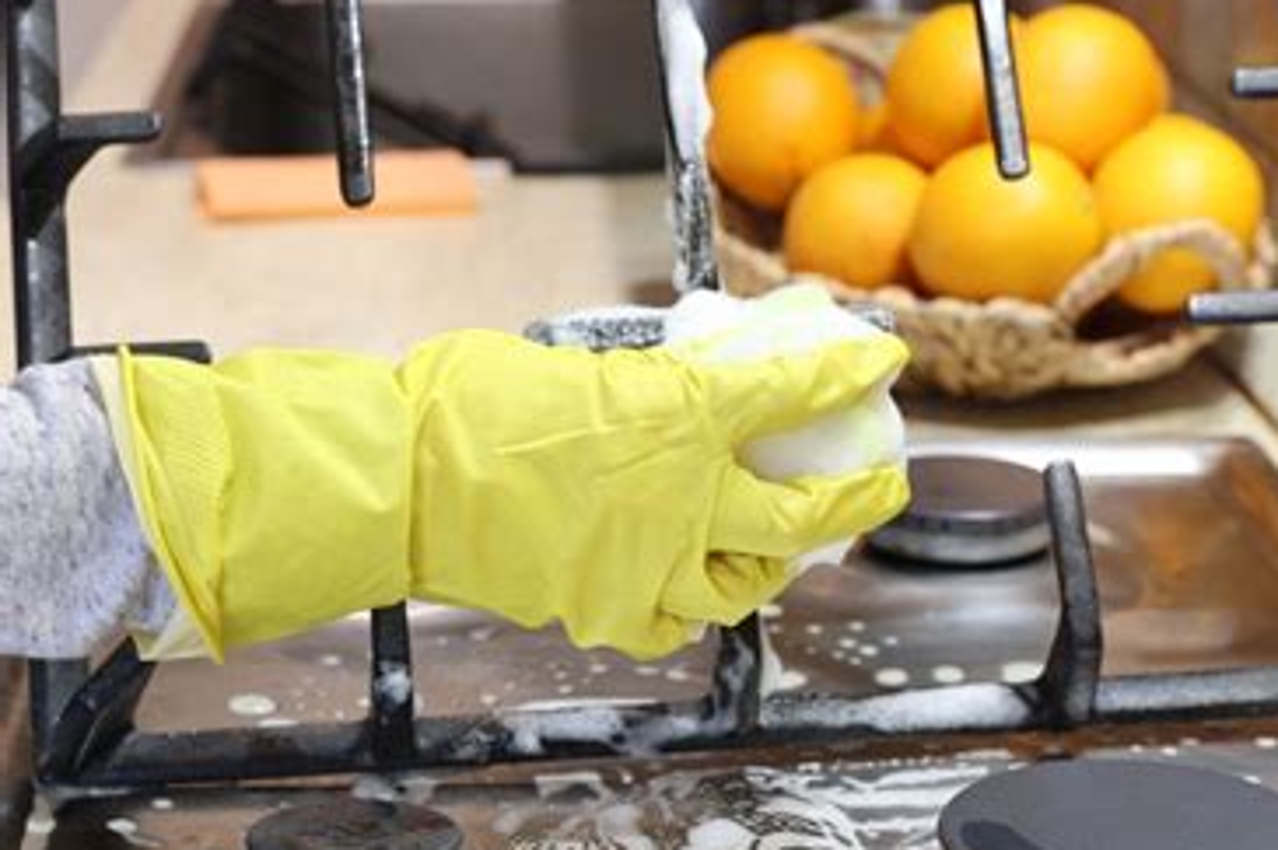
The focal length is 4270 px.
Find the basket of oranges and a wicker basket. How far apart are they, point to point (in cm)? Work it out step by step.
Basket of oranges: pixel (947, 208), depth: about 159.7 cm
Wicker basket: pixel (1003, 323), depth: about 159.0 cm
Difference in the image plane: about 4.8 cm
Depth difference = 159.7 - 159.0 = 0.7 cm
Straight-line distance = sqrt(difference in the image plane^2 + depth difference^2) = sqrt(4.8^2 + 0.7^2) = 4.9 cm
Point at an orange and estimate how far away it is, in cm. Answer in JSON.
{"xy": [1171, 197], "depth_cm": 161.4}
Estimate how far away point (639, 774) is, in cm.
132.1
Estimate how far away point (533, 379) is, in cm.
121.7
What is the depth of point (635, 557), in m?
1.226
